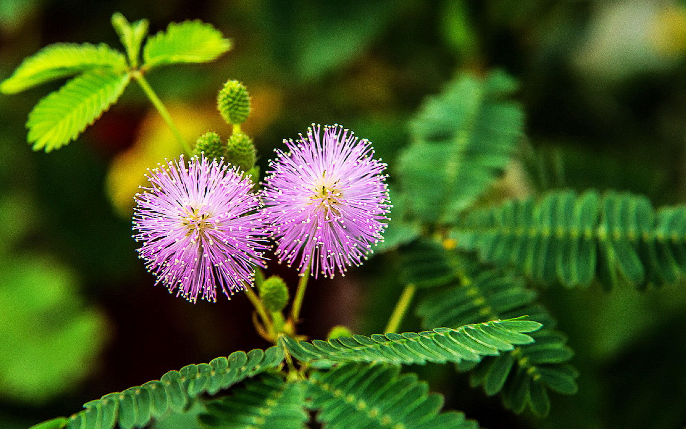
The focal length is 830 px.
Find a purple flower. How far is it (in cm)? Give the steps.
Location: (326, 200)
Edges: (320, 271), (333, 126)
Size in the image = √((333 − 320)² + (271 − 126)²) = 146 px
Physical size ≈ 2.1 cm
Depth = focal length × physical size / size in the image = 830 × 2.1 / 146 = 11.9 cm
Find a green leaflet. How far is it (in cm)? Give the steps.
Location: (416, 344)
Edges: (293, 354), (540, 325)
Size in the image = √((540 − 293)² + (354 − 325)²) = 249 px
Physical size ≈ 3.4 cm
Depth = focal length × physical size / size in the image = 830 × 3.4 / 249 = 11.3 cm
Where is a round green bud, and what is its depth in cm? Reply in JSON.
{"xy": [234, 102], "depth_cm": 12.3}
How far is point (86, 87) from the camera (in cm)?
13.5
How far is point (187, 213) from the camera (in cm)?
11.7
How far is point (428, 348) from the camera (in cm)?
11.1
